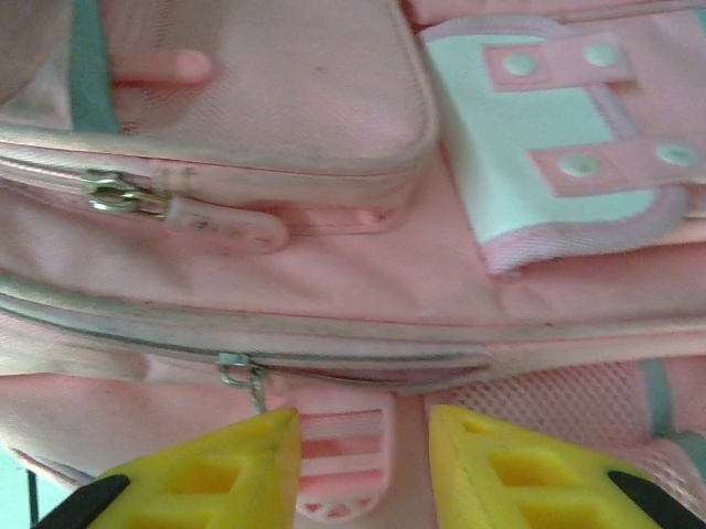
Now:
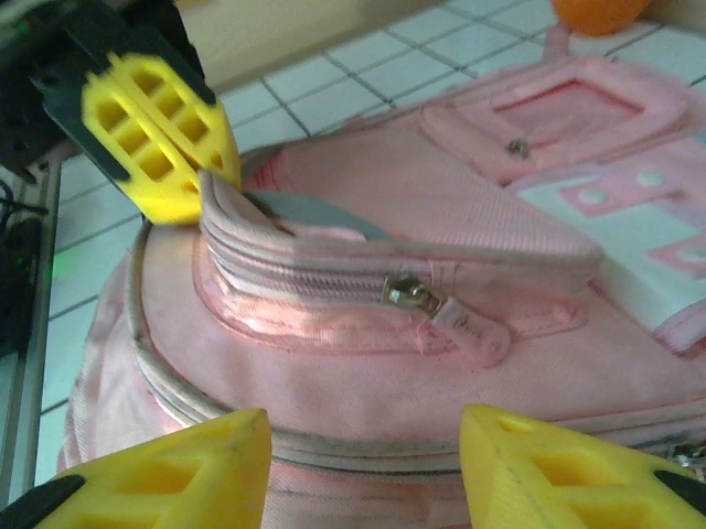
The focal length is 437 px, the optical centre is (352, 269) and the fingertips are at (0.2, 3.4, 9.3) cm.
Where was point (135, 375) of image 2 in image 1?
out of view
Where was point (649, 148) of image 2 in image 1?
[633, 15]
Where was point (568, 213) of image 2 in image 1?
[479, 79]
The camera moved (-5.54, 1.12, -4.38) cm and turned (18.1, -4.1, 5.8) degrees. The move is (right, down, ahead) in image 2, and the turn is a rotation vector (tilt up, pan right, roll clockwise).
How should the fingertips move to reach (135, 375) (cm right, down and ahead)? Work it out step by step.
Match in image 1: out of view, so can't triangulate
Depth by eye ≈ 14.9 cm
Right of the camera = (x - centre x) × depth / focal length = (135 - 352) × 14.9 / 437 = -7.4 cm
Down from the camera = (y - centre y) × depth / focal length = (375 - 269) × 14.9 / 437 = 3.6 cm
Offset = (right, down, depth) - fingertips = (-7.4, 3.6, 14.9) - (0.2, 3.4, 9.3) = (-7.6, 0.2, 5.6) cm
Between the fingers? no
